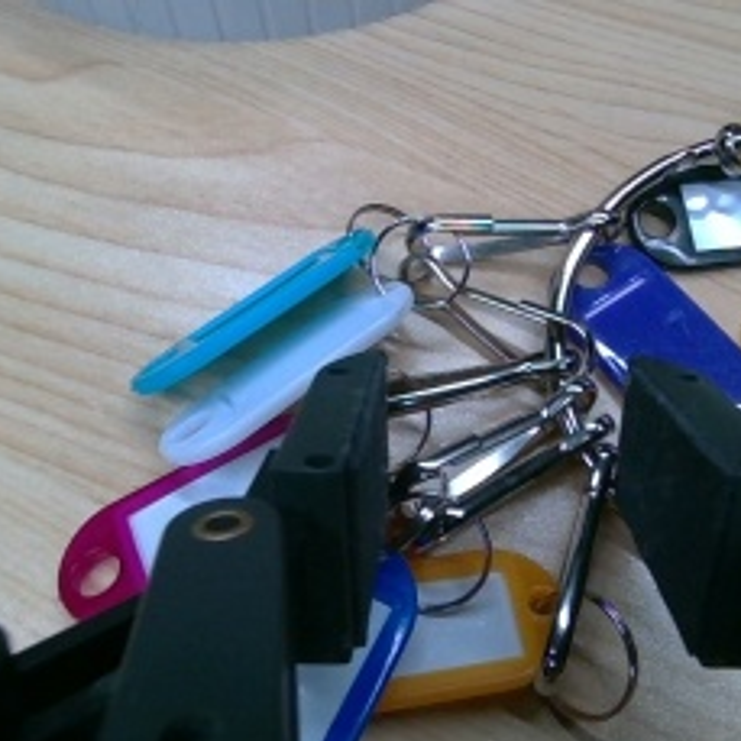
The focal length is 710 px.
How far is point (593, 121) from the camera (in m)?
0.154
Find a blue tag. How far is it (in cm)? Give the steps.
Location: (321, 266)
Edge pixels: (138, 389), (372, 233)
Span in the image = √((372 - 138)² + (389 - 233)²) = 281 px
Actual span ≈ 4.6 cm
Distance = focal length · actual span / span in the image = 710 · 4.6 / 281 = 11.6 cm
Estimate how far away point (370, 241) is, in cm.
12.0
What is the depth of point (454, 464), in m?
0.112
